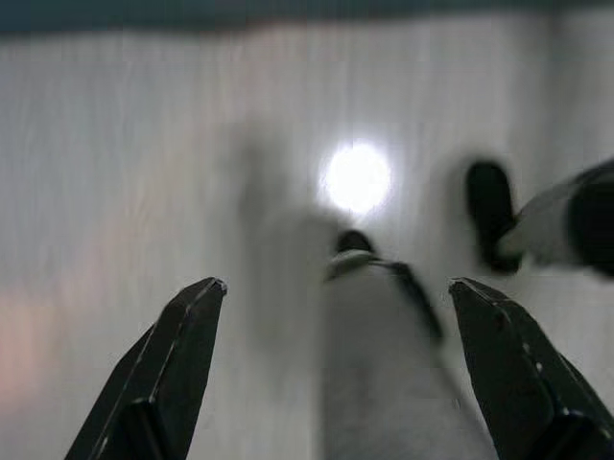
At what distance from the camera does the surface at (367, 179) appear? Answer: 25.7 inches
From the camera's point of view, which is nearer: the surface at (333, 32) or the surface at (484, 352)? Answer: The surface at (484, 352)
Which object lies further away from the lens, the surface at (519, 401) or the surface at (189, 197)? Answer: The surface at (189, 197)
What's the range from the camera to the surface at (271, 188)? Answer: 26.0 inches
